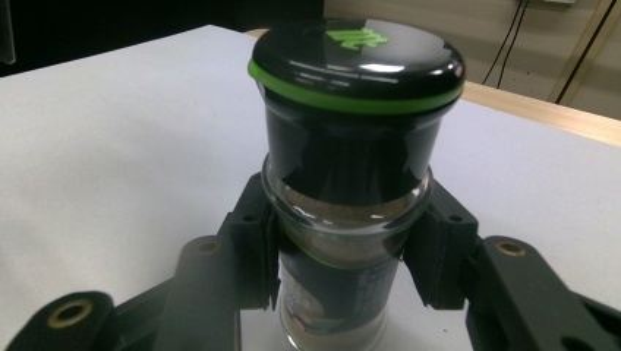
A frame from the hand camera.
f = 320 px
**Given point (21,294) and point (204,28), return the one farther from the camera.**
Point (204,28).

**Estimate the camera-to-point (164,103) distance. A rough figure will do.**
~11in.

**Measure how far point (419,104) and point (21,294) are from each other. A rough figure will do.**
~7in.

